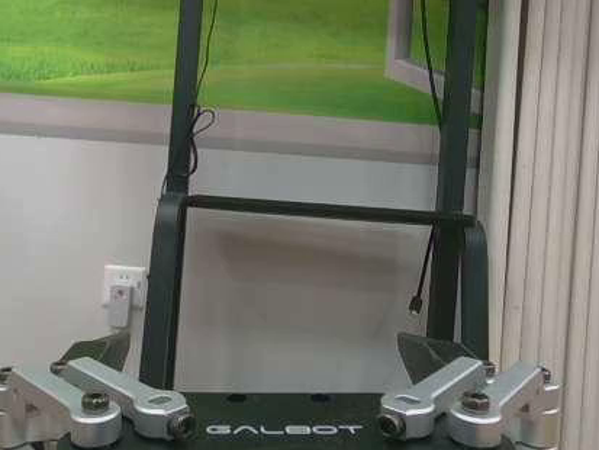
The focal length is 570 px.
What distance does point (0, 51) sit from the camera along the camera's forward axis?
1.11 metres

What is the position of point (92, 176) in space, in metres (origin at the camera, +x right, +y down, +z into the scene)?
(-0.435, -0.102, 1.148)

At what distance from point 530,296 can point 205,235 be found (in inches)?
25.57

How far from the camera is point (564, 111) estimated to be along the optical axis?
1.14 meters

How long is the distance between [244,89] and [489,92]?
49.9 cm

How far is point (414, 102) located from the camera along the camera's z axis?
1249 millimetres

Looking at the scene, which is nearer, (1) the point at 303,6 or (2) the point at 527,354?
(2) the point at 527,354

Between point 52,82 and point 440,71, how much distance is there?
2.705 feet

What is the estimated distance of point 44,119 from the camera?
112.9 cm

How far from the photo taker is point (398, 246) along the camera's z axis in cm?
125.4

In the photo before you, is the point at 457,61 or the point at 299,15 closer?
the point at 457,61

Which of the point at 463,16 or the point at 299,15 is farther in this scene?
the point at 299,15

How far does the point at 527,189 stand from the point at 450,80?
0.26 metres

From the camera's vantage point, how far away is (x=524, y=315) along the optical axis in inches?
44.67

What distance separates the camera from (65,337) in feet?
3.77

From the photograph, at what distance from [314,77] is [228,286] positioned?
481 millimetres

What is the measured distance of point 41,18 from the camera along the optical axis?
1.12 metres

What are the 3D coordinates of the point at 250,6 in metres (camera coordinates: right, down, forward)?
(-0.105, -0.463, 1.188)

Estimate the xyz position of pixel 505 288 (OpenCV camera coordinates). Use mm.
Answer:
(391, 121, 1136)

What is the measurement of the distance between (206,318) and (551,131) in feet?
2.56

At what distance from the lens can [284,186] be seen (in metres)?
1.21
